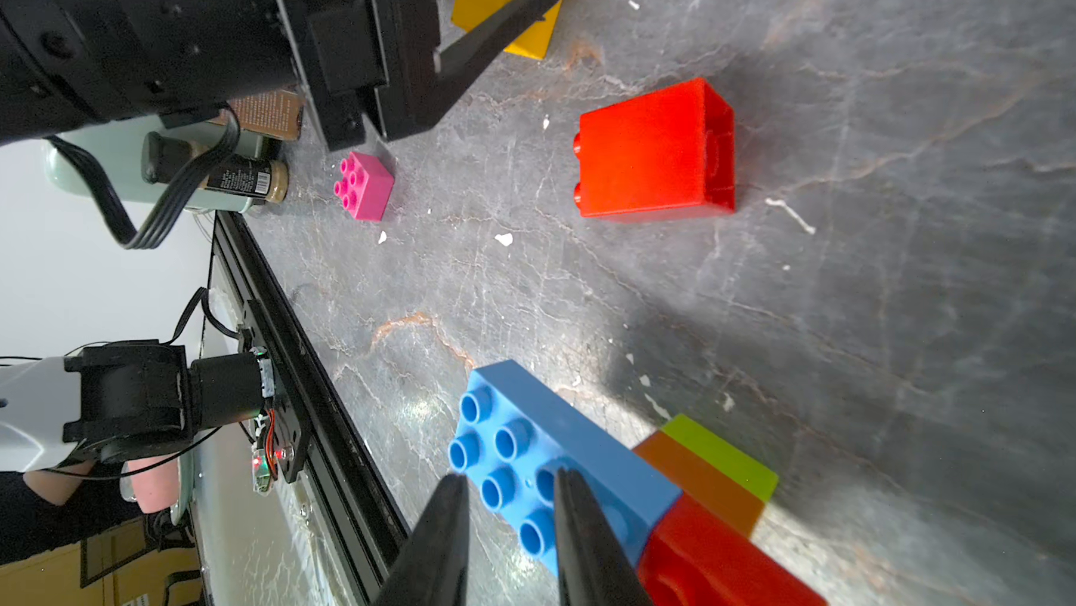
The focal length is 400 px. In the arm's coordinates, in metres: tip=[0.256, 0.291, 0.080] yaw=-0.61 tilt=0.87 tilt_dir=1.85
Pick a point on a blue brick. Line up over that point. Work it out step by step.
Blue brick: at (594, 458)
Where the gripper would land: (545, 473)
Error right in the image ≈ 0.012 m
Error up in the image ≈ 0.004 m
Image right, in the arm's axes = (cos(yaw), sin(yaw)) = (cos(-0.61), sin(-0.61)) = (0.820, -0.573)
Image up, in the arm's axes = (-sin(yaw), cos(yaw)) = (0.573, 0.820)
Move = error right · image right + error up · image up = 0.012 · (0.820, -0.573) + 0.004 · (0.573, 0.820) = (0.012, -0.004) m
New position = tip + move = (0.256, 0.291) + (0.012, -0.004) = (0.268, 0.287) m
Length of the move = √(0.012² + (-0.004)²) = 0.013 m
Lined up before the move (within 0.02 m)? 0.013 < 0.02, so yes
